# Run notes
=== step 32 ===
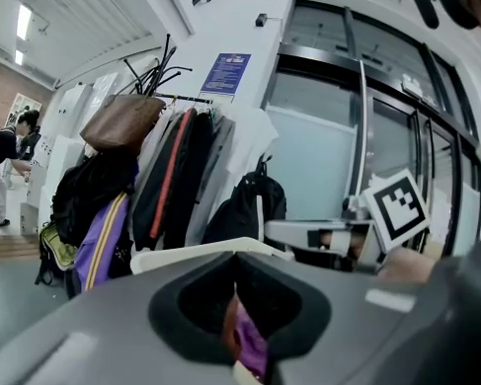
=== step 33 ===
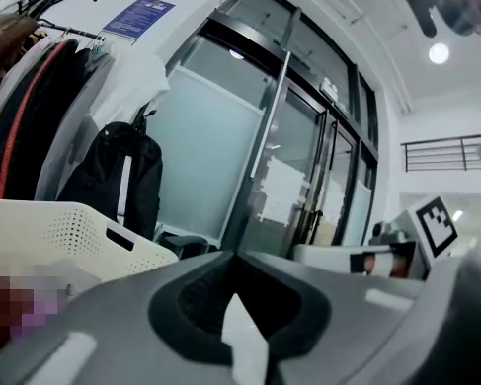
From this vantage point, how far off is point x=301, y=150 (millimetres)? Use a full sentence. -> Point x=301, y=150 lies at roughly 1466 millimetres from the camera.
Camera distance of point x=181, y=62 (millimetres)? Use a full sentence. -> The z-distance from the camera to point x=181, y=62 is 933 millimetres.
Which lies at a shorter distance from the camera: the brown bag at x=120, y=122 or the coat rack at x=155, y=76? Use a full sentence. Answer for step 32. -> Comparing the brown bag at x=120, y=122 and the coat rack at x=155, y=76, the smaller distance from the camera belongs to the brown bag.
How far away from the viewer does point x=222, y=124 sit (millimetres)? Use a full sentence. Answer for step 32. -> The camera's distance to point x=222, y=124 comes out to 700 millimetres.
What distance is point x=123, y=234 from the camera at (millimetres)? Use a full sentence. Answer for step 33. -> Point x=123, y=234 is at a depth of 232 millimetres.
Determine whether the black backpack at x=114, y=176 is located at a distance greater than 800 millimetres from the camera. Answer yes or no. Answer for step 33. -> No
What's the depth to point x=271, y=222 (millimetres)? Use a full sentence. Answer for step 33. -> Measured from the camera, point x=271, y=222 is 1367 millimetres away.
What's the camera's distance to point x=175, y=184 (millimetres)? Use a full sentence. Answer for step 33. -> From the lens, point x=175, y=184 is about 1021 millimetres away.
